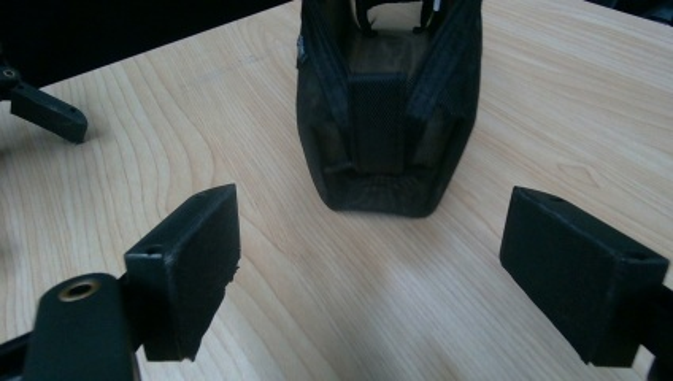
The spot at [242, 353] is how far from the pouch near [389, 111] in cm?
10.8cm

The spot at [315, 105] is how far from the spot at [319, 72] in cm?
1.5cm

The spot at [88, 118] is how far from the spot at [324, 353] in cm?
24.1cm

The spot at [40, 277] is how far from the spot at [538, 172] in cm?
25.7cm

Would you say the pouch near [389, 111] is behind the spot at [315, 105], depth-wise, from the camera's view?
No

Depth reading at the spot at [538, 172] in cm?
18.3cm

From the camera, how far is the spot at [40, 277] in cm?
16.6cm

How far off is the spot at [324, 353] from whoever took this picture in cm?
13.3cm

